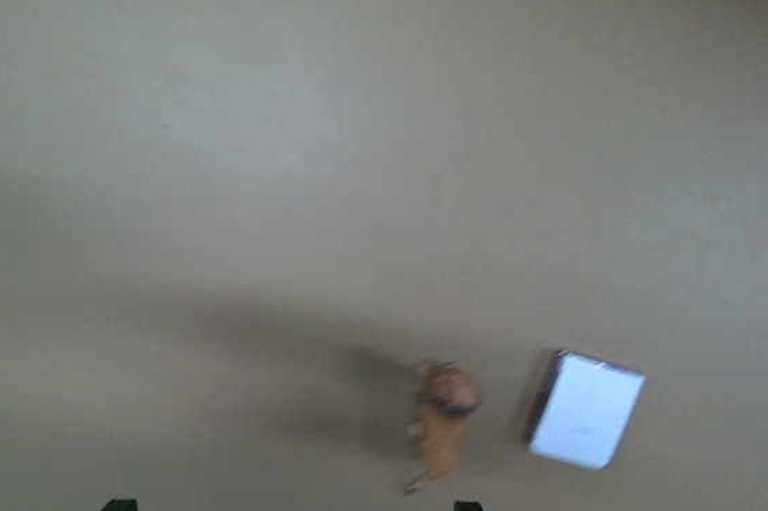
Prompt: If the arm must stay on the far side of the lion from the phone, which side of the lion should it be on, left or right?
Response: left

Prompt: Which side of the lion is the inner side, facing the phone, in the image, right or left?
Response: right

